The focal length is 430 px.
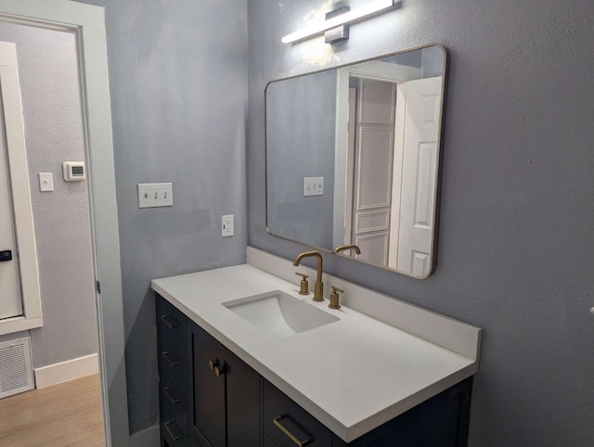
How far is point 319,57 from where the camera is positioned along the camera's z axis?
174 centimetres

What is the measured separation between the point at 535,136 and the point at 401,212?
1.59ft

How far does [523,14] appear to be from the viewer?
3.54ft

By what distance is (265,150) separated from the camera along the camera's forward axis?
2.08 metres

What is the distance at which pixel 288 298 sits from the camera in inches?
71.4

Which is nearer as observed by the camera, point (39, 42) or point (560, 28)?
point (560, 28)

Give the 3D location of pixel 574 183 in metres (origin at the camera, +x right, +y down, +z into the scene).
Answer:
(0.66, -0.10, 1.02)

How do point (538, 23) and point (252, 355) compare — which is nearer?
point (538, 23)

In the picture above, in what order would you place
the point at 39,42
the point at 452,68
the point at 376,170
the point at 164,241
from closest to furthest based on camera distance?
the point at 452,68, the point at 376,170, the point at 164,241, the point at 39,42

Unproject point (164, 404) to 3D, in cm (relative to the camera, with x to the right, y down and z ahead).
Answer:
(-63, 86, 203)

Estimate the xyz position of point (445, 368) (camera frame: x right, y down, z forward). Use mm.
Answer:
(419, 411, 1211)

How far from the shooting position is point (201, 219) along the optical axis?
2111mm

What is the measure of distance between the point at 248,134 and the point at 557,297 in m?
1.58

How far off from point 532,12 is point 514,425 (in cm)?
109

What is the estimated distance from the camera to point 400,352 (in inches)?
51.3

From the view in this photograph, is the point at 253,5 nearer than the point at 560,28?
No

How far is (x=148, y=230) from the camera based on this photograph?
1972 mm

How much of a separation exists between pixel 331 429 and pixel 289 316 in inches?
32.2

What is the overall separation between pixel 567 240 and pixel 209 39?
1.70 m

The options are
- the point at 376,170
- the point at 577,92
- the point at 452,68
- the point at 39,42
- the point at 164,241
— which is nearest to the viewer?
the point at 577,92

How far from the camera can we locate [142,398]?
205 centimetres

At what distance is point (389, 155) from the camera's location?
1.48m

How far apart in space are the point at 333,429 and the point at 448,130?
2.93 ft
